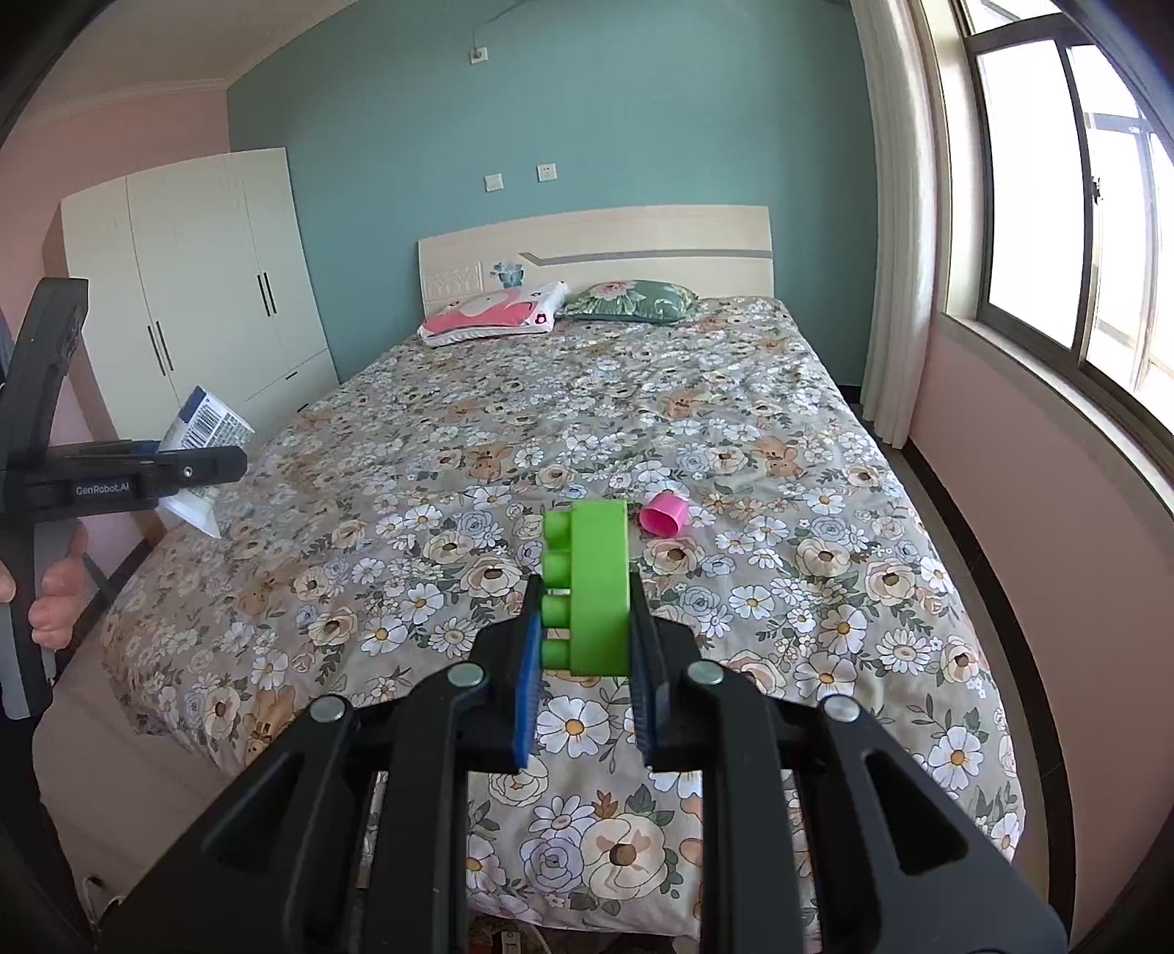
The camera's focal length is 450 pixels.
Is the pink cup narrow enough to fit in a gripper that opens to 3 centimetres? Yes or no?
No.
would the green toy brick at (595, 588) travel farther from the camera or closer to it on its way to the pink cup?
Farther.
